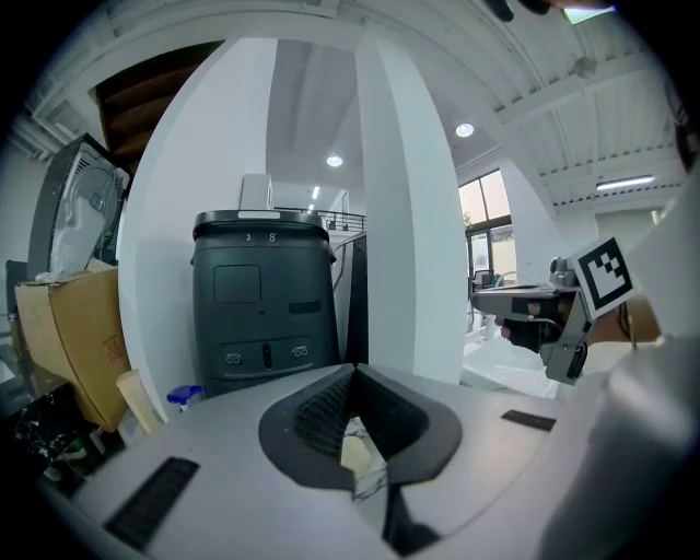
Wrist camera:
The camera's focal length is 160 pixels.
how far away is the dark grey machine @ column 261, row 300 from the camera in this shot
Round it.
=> 20 in.
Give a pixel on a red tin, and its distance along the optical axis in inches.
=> Not in the image.
